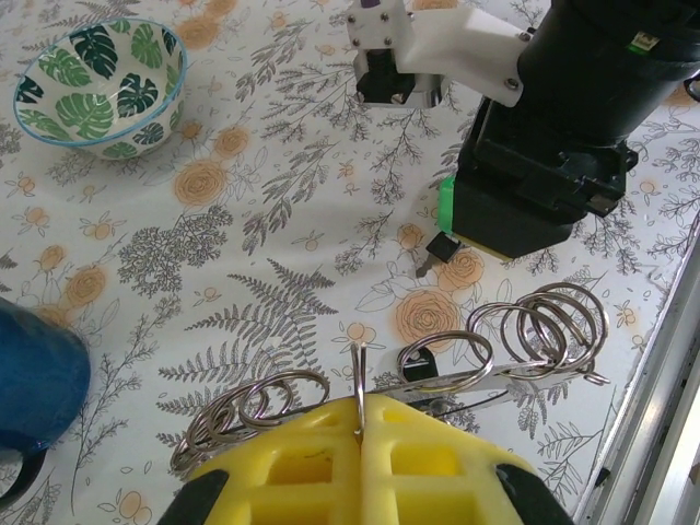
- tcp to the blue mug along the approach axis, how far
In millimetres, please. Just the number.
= 108
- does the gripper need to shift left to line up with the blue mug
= yep
